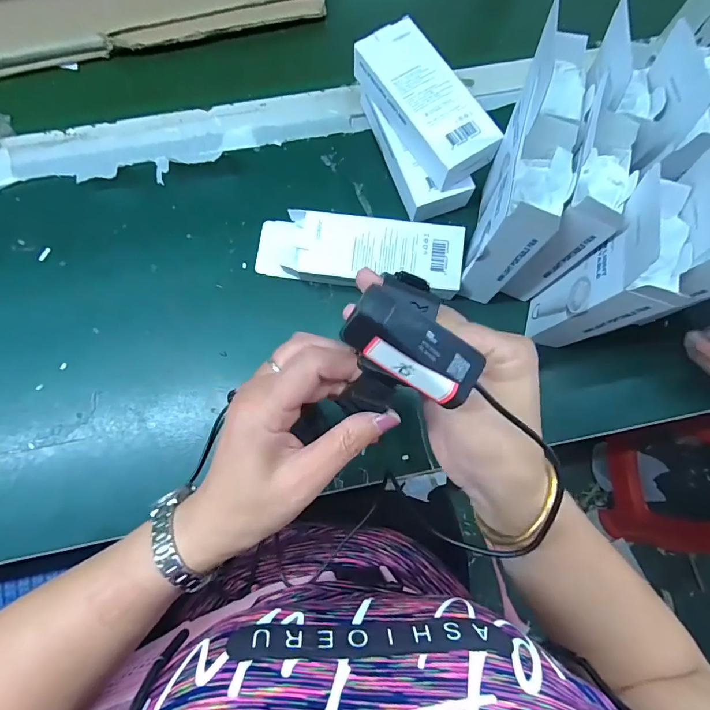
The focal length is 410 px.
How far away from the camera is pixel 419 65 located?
0.404 meters

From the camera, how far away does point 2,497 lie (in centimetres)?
39.4

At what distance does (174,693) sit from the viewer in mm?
181

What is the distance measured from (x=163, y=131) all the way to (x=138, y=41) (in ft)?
0.396

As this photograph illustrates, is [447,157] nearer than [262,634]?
No

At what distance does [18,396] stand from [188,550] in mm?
314

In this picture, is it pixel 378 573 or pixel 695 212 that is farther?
pixel 378 573

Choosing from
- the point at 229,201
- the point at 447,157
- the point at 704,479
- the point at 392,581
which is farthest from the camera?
the point at 704,479

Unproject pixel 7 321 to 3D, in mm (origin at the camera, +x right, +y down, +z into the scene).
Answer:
(-359, -35, 426)

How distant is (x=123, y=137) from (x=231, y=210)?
0.506ft

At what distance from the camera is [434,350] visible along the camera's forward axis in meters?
0.192

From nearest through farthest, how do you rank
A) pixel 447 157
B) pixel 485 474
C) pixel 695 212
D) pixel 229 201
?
pixel 485 474 → pixel 695 212 → pixel 447 157 → pixel 229 201

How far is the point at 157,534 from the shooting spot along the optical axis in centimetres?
24.0

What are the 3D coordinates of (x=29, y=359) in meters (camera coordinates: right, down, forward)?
(-0.333, 0.004, 0.422)

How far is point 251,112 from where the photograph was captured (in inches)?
18.61

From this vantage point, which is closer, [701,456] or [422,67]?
[422,67]

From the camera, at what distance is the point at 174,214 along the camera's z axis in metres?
0.451

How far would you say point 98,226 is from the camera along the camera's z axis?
0.449 m

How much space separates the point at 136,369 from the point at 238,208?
0.203m

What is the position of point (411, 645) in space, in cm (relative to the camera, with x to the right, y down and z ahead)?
(2.7, 13.9, 19.7)

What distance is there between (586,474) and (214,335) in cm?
112.5

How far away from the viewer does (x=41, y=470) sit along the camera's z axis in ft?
1.307
